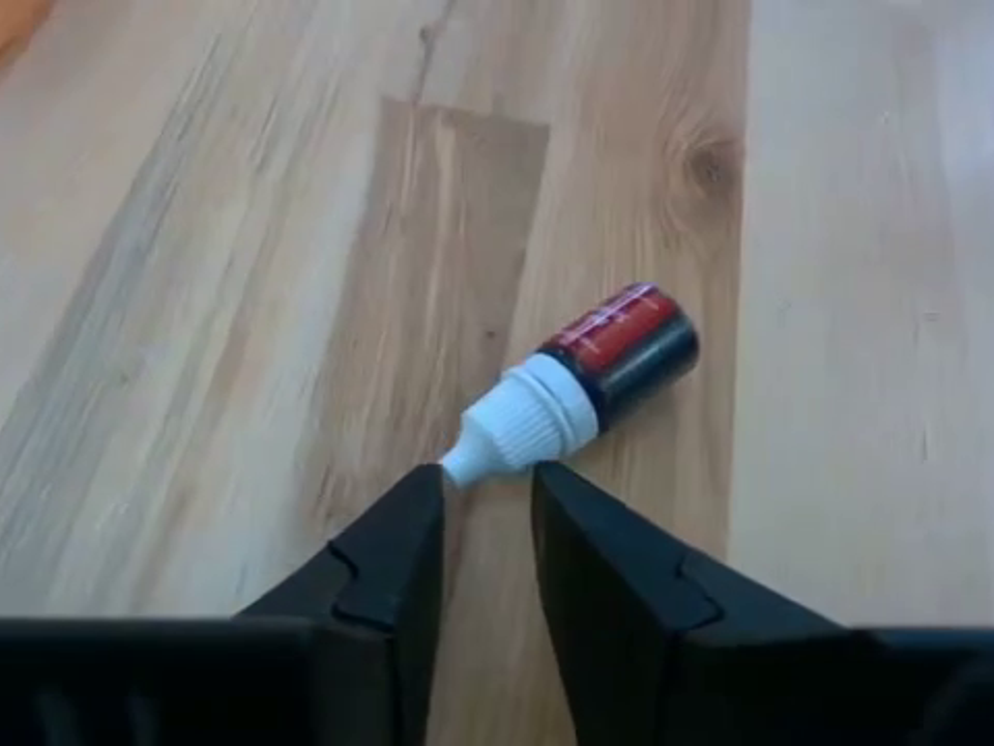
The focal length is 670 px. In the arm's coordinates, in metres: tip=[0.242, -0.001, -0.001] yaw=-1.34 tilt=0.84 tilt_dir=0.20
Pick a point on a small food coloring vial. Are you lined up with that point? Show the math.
Small food coloring vial: at (595, 363)
Going straight down, the gripper lands at: (488, 509)
Error right in the picture ≈ 0.017 m
Error up in the picture ≈ 0.019 m
Picture right, in the arm's axes = (cos(yaw), sin(yaw)) = (cos(-1.34), sin(-1.34)) = (0.229, -0.973)
Picture up, in the arm's axes = (-sin(yaw), cos(yaw)) = (0.973, 0.229)
Move = error right · picture right + error up · picture up = 0.017 · (0.229, -0.973) + 0.019 · (0.973, 0.229) = (0.022, -0.012) m
Goal = tip + move = (0.242, -0.001) + (0.022, -0.012) = (0.264, -0.013) m
Length of the move = √(0.022² + (-0.012)²) = 0.025 m
Lined up (within 0.02 m)? 0.025 ≥ 0.02, so no
